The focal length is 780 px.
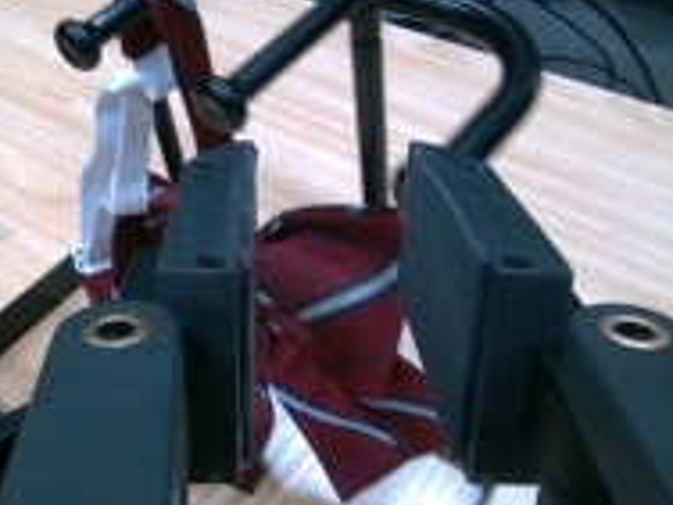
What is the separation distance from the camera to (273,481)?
0.940 feet

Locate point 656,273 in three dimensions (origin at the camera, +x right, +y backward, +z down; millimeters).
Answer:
(141, -361, 9)

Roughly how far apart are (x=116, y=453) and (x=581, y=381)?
4.0 cm

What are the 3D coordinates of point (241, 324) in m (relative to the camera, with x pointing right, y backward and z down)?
(-0.010, -0.077, 0.007)

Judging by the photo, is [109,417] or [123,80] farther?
[123,80]

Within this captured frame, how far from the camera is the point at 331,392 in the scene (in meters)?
0.253

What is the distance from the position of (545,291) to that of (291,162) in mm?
350

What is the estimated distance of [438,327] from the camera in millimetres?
92

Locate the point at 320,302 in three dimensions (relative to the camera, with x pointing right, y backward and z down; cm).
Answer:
(-0.5, -21.8, 1.4)

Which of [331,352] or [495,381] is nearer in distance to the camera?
[495,381]

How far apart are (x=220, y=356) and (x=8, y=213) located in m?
0.366

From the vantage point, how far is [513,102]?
14.0cm

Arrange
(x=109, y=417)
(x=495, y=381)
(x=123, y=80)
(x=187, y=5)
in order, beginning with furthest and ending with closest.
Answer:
(x=123, y=80) > (x=187, y=5) > (x=495, y=381) > (x=109, y=417)

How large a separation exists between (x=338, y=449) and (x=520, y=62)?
157 millimetres

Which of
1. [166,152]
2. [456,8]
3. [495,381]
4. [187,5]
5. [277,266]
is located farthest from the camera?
[166,152]

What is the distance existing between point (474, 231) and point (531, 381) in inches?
0.63

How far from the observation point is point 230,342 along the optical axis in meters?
0.076

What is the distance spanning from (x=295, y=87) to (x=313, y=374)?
257 millimetres

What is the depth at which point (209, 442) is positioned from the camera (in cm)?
8.0

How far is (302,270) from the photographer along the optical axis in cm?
22.3

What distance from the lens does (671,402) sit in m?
0.064

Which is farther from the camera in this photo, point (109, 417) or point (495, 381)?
point (495, 381)

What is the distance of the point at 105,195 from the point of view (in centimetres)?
24.0
